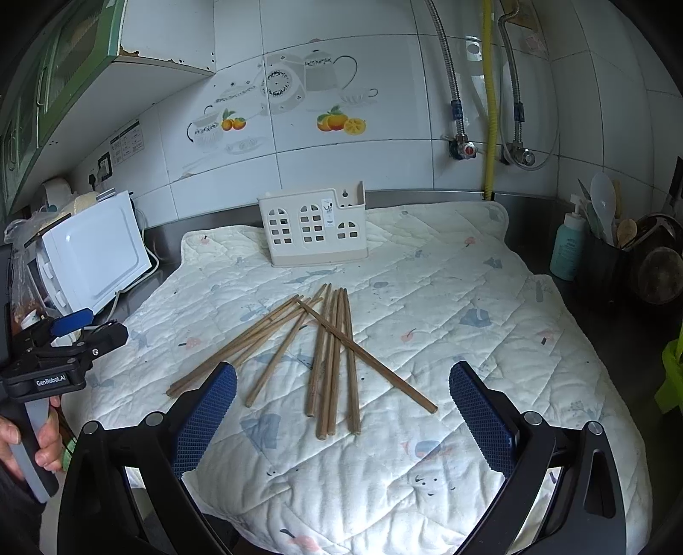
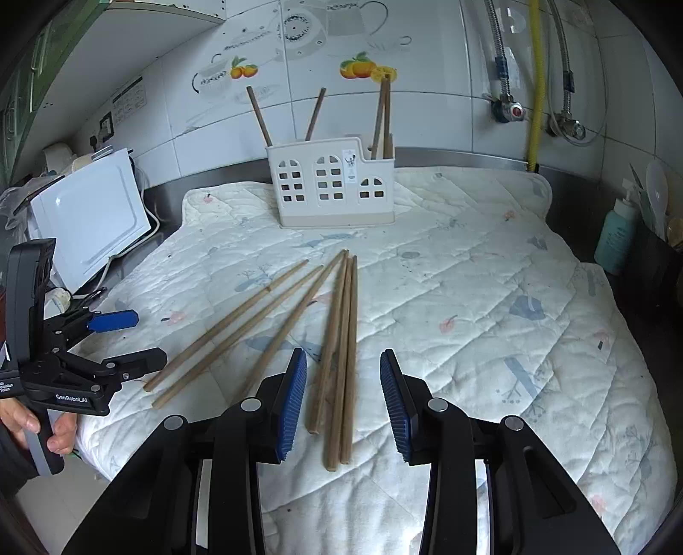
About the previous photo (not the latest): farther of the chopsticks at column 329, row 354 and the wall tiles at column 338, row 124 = the wall tiles
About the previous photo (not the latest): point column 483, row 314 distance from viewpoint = 307 millimeters
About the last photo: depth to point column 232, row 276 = 324 millimeters
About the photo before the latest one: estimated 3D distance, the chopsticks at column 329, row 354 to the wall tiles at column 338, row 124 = 447 millimeters
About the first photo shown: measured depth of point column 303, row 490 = 156 millimeters
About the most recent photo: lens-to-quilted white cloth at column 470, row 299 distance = 244 millimeters
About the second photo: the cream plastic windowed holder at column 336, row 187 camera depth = 372 millimeters
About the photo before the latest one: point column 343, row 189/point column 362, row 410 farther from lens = point column 343, row 189
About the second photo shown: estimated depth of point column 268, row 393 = 87 millimeters
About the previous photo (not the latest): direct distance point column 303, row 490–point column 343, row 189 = 478 millimeters
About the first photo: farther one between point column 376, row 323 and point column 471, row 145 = point column 471, row 145
